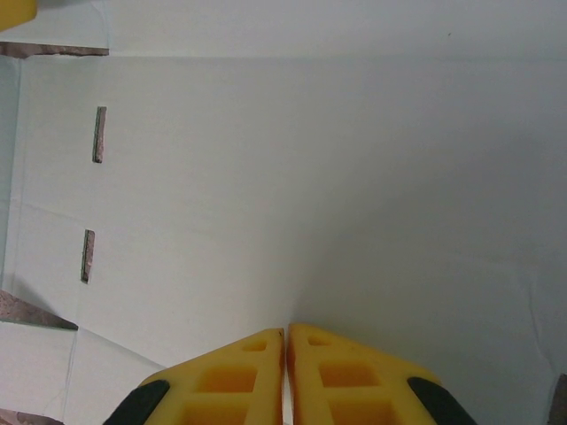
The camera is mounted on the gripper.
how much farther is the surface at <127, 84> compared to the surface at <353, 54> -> ~31 mm
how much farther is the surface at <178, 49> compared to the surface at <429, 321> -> ~27 mm
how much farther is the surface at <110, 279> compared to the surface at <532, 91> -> ~53 mm
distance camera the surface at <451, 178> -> ~80 mm
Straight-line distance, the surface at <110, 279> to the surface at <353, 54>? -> ~111 mm
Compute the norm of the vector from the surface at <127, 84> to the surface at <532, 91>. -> ~119 mm
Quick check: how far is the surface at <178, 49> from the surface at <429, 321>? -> ~108 mm
